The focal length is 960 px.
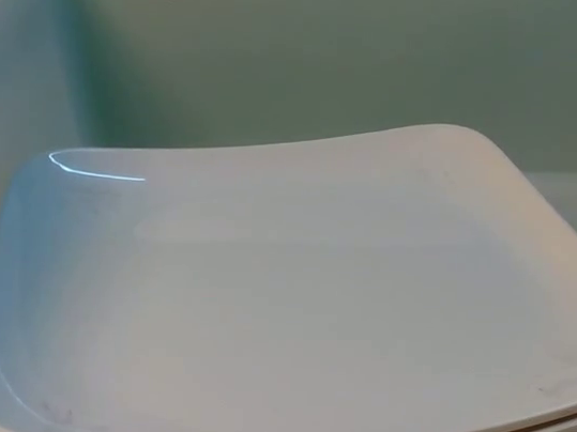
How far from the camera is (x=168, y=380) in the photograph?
32.7 centimetres

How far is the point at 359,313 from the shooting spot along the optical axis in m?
0.36

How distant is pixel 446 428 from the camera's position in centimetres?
28.2

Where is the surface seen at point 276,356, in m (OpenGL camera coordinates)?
(-0.004, -0.050, -0.338)

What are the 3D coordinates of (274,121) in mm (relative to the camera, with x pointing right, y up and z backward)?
(-8, 55, -573)

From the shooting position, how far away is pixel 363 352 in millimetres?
338

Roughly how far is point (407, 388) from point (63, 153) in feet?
0.74

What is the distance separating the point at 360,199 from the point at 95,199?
11.9cm

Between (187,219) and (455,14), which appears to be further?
(455,14)

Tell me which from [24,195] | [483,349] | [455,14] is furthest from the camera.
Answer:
[455,14]

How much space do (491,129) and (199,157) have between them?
0.19m

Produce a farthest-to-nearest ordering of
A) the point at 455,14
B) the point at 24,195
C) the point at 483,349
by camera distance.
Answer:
the point at 455,14
the point at 24,195
the point at 483,349

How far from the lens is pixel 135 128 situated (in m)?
0.58

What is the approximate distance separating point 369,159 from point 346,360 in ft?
0.54

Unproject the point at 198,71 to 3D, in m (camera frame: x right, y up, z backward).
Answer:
(-0.051, 0.082, -0.562)

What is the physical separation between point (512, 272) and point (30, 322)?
18.6 centimetres

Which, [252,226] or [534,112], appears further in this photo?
[534,112]

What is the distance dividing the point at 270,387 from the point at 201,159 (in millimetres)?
186

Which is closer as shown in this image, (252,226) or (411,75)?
(252,226)

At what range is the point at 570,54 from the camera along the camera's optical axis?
548 mm

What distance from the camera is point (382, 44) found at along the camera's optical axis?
0.55 m

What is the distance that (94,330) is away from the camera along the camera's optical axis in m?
0.35

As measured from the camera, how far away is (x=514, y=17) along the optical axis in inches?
21.32
